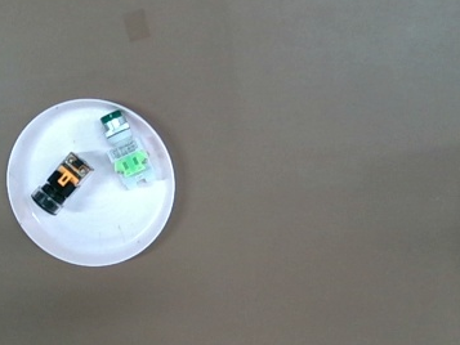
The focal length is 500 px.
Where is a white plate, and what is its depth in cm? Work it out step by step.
Pixel: (106, 224)
Endpoints: (7, 182), (174, 182)
Apparent size = 174 - 7 = 167 px
Actual size ≈ 18.6 cm
Depth = focal length * actual size / apparent size = 500 * 18.6 / 167 = 55.7 cm
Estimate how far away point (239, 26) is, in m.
0.527
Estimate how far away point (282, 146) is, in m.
0.550
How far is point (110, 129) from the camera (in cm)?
52.8
